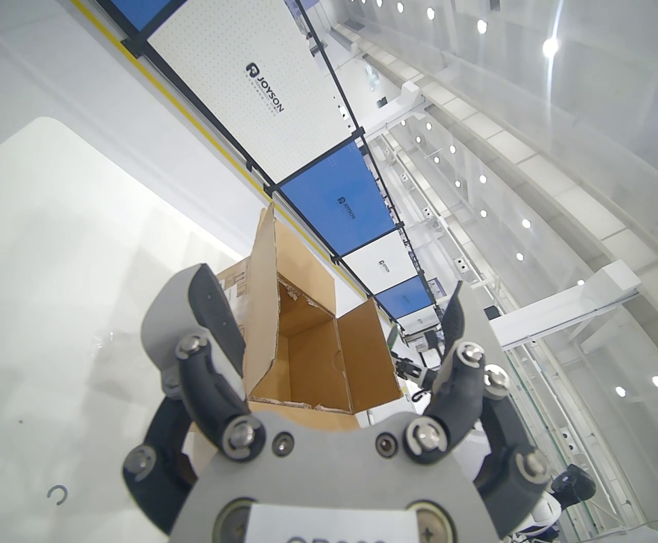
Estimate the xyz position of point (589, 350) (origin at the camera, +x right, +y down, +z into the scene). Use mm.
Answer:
(5598, 1734, 4944)

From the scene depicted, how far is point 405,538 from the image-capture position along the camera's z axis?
4.4 cm

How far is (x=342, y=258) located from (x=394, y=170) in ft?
14.604

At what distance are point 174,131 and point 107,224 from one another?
1794 millimetres

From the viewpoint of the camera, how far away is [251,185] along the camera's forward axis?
2.445m

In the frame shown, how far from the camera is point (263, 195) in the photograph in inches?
102.77

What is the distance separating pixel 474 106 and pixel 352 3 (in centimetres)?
487.0

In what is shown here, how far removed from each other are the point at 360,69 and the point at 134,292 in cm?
874.7

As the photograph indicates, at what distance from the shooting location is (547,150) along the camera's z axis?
4283 mm

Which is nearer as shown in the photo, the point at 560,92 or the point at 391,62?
the point at 560,92

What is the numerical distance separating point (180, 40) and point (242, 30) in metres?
0.461

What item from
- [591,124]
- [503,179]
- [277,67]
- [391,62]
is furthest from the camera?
[391,62]

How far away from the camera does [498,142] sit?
4919mm

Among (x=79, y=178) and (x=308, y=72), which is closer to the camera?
(x=79, y=178)

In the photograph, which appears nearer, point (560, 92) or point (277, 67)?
point (277, 67)

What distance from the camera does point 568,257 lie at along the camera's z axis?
4465 mm

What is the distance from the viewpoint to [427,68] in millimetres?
5894

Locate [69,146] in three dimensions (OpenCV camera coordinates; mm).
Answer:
(-432, -204, 364)

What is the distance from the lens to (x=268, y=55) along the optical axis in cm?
181.8

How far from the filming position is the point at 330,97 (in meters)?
2.139

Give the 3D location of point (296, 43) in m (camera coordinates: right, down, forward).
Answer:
(-0.293, -1.758, 1.796)

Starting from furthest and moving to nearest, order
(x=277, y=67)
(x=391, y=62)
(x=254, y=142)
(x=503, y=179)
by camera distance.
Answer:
(x=391, y=62), (x=503, y=179), (x=254, y=142), (x=277, y=67)

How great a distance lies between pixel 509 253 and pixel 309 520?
7.432m
